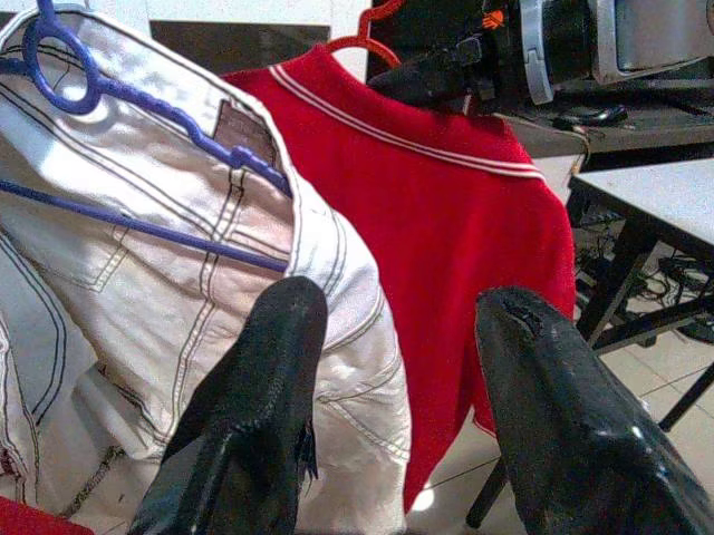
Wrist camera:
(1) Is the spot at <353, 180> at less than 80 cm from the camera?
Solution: Yes.
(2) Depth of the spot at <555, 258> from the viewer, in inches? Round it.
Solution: 13 in.
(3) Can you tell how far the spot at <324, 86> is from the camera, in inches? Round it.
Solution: 13 in.
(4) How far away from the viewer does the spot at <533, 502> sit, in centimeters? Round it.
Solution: 7 cm.
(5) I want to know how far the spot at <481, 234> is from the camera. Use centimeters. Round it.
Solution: 35 cm.
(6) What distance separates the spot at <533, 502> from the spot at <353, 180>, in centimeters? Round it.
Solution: 30 cm.
